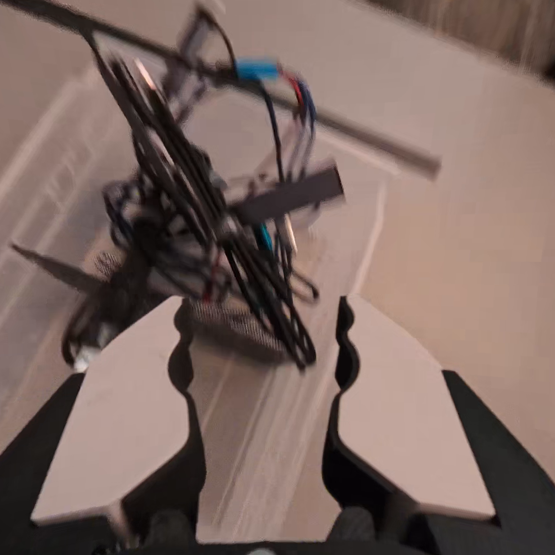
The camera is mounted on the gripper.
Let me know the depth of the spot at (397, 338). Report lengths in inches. 4.1 inches
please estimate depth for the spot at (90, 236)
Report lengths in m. 0.293 meters
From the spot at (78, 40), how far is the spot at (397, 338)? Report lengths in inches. 16.6 inches
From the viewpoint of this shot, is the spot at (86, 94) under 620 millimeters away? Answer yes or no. yes
